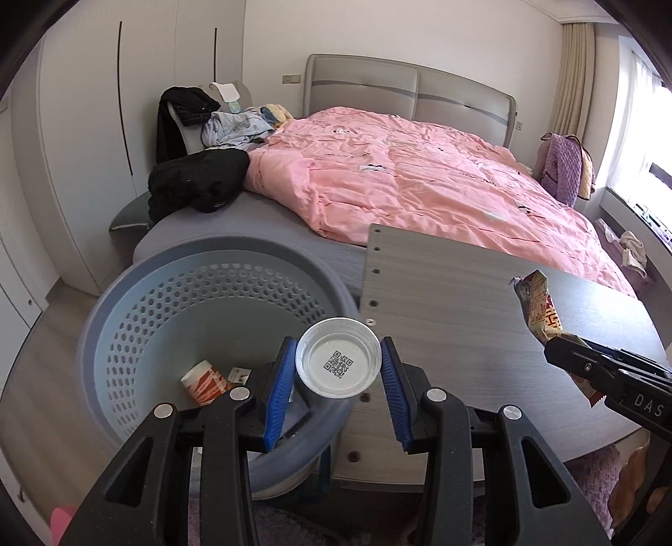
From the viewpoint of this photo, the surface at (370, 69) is 153.8 cm away.
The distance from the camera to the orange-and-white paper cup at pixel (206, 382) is 30.4 cm.
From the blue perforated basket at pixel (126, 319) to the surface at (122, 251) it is 130.8 cm.
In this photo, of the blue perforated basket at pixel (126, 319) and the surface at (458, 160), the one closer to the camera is the blue perforated basket at pixel (126, 319).
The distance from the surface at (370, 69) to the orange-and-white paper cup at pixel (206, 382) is 230.4 cm.
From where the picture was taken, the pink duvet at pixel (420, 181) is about 69.9 cm away.
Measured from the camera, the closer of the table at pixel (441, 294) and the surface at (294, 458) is the surface at (294, 458).
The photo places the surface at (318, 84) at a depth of 165.4 cm.
